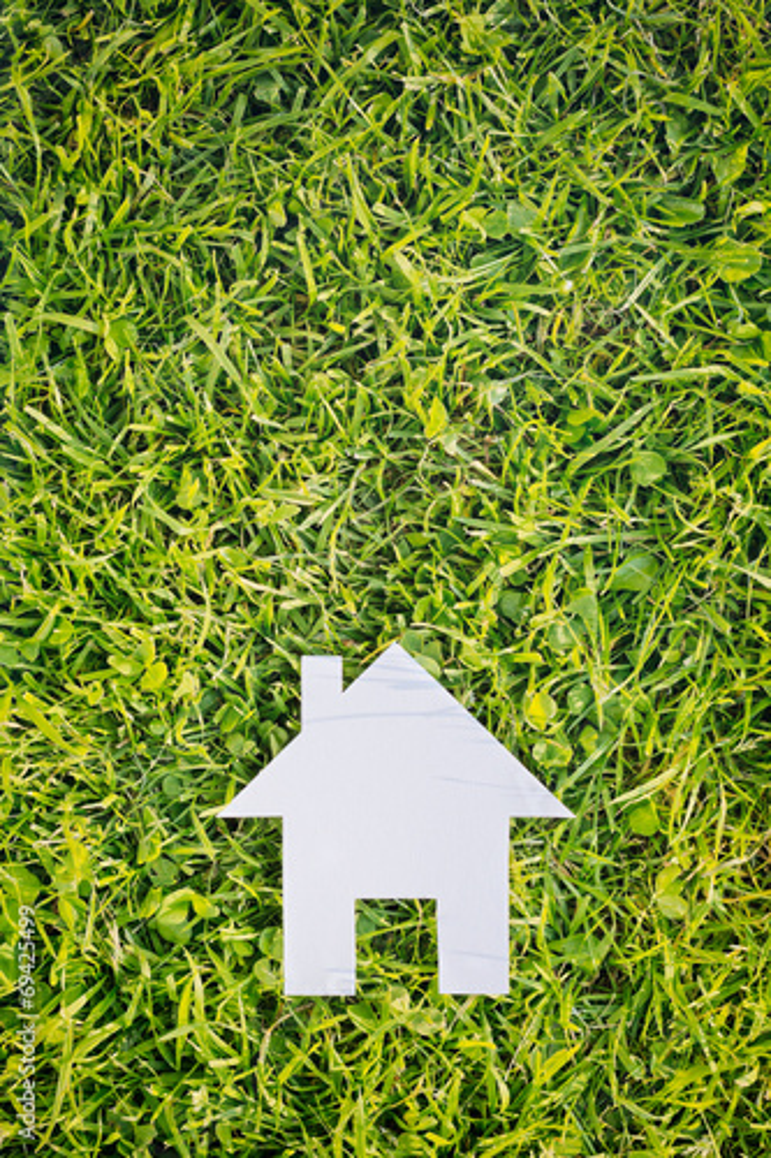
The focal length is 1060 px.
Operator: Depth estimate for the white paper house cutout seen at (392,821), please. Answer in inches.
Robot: 13.4 in, roughly.
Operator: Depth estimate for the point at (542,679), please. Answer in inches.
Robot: 13.6 in, roughly.
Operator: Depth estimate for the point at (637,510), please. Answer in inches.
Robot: 13.9 in, roughly.
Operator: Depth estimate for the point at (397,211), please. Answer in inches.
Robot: 13.7 in, roughly.
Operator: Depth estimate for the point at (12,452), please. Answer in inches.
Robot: 13.9 in, roughly.
